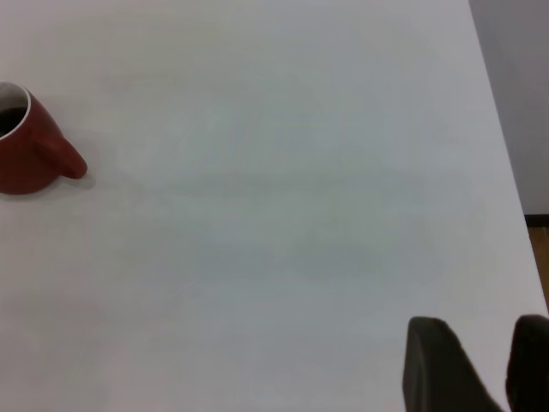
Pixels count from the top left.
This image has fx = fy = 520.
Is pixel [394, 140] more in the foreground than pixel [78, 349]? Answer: No
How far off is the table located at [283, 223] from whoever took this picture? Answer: 21.1in
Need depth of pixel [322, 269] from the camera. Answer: 20.1in
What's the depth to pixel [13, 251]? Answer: 20.5in
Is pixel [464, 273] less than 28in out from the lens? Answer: Yes
